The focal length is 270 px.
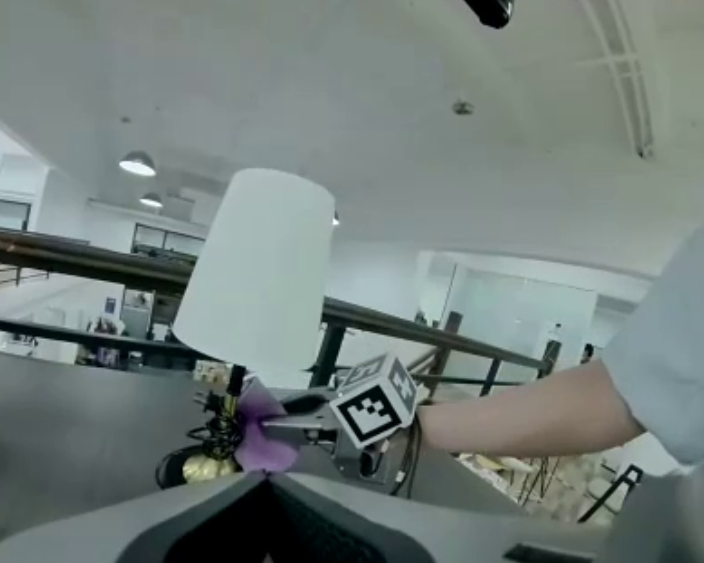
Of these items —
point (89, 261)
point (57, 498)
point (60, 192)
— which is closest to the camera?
point (57, 498)

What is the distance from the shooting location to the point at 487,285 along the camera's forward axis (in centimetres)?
526.1

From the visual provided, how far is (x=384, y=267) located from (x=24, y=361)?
17.052 feet

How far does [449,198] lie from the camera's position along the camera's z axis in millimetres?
4013

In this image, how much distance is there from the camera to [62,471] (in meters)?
0.146

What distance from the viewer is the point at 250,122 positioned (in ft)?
12.009

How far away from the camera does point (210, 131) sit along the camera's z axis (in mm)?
3760

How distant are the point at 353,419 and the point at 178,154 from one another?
5601 mm

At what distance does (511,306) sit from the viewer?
15.874ft

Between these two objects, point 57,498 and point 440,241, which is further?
point 440,241

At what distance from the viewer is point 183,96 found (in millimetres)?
2954

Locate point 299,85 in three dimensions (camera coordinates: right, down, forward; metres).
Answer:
(-0.494, -2.411, 3.053)

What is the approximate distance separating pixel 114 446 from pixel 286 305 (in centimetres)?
32.8

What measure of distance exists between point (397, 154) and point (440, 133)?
0.795 metres

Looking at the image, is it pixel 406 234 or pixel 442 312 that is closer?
pixel 406 234

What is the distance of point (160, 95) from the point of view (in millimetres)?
2808

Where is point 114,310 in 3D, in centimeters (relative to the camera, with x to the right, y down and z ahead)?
(-558.9, 49.6, 488.8)

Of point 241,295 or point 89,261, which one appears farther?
point 89,261

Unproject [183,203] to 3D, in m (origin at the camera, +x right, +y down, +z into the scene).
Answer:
(-3.741, -1.968, 5.496)

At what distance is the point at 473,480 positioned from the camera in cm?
50.6

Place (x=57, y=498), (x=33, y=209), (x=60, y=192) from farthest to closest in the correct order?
(x=60, y=192) → (x=33, y=209) → (x=57, y=498)

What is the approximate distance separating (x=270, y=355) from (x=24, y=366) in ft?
1.856

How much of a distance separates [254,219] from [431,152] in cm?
437.9
